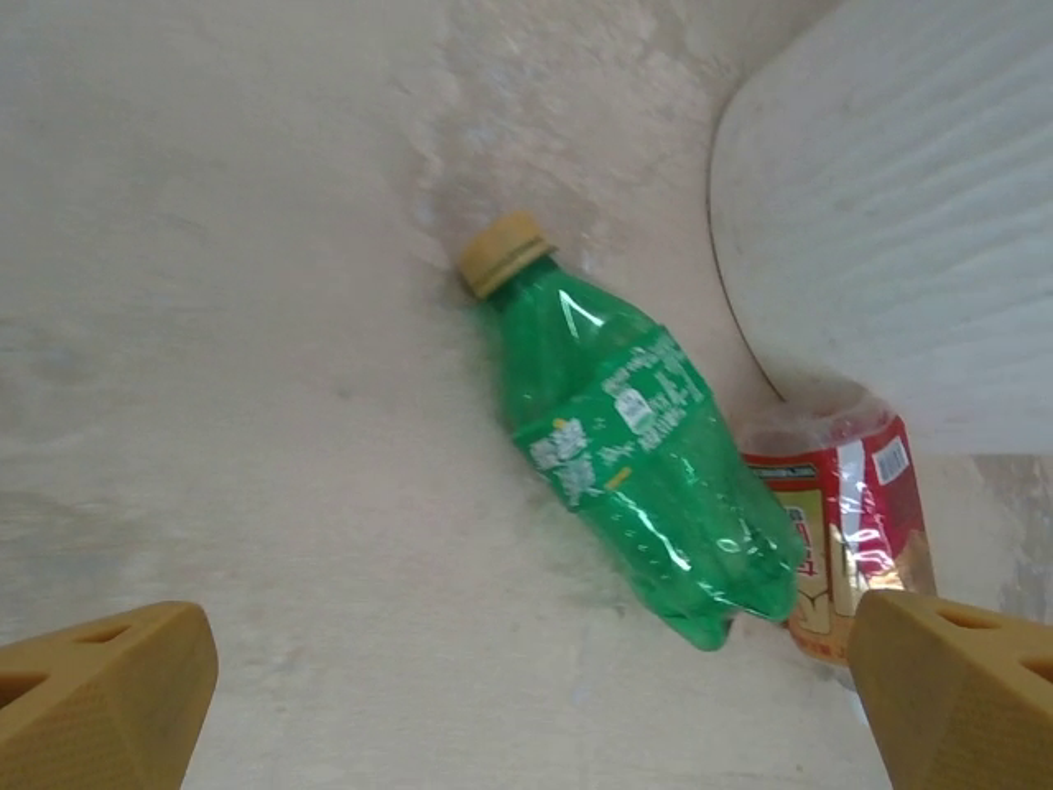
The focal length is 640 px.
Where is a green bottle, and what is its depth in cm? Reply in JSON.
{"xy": [632, 469], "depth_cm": 20.1}
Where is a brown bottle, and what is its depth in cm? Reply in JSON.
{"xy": [856, 519], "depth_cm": 23.3}
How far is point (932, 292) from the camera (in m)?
0.221
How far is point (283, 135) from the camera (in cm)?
20.2
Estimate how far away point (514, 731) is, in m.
0.210
